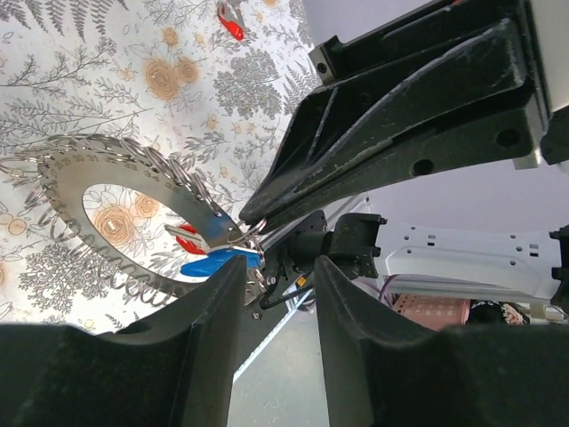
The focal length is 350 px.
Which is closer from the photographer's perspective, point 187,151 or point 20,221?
point 20,221

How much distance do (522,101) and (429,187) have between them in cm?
63.9

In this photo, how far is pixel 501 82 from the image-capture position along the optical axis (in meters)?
0.12

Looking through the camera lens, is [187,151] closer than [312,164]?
No

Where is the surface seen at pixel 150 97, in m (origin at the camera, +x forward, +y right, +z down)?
(0.371, -0.147, -0.130)

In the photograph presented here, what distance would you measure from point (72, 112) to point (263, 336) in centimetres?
35.7

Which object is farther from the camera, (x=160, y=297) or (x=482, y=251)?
(x=482, y=251)

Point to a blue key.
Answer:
[218, 261]

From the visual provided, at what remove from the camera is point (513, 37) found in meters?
0.12

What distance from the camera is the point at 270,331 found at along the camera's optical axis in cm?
50.2

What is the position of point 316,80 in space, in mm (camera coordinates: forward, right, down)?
(654, 56, -261)

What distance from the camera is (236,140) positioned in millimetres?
473

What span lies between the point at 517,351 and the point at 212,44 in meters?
0.49

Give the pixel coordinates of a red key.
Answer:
(185, 238)

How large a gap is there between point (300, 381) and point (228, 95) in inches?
17.62

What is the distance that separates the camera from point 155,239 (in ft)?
1.20

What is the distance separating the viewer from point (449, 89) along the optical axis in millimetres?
129

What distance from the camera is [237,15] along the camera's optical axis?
1.599 feet

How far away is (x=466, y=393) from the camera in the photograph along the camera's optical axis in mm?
33
